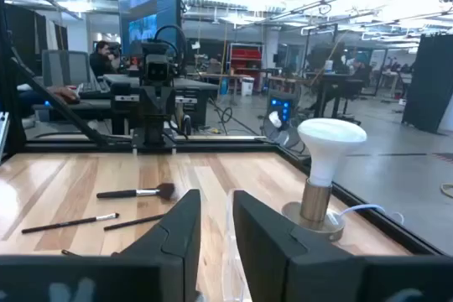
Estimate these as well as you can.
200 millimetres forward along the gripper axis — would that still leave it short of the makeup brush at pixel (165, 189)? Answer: Yes
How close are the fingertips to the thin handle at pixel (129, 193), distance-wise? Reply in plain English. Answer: From the fingertips, the distance to the thin handle at pixel (129, 193) comes to 429 millimetres.
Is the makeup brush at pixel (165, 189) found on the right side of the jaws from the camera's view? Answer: No
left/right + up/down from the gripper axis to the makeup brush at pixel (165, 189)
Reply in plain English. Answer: To center the makeup brush at pixel (165, 189) on the tool axis, the gripper moves 61 millimetres left and 202 millimetres down.
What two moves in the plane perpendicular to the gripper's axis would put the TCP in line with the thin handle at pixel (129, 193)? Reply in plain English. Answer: The sideways and vertical offset from the gripper's axis to the thin handle at pixel (129, 193) is 127 millimetres left and 198 millimetres down.
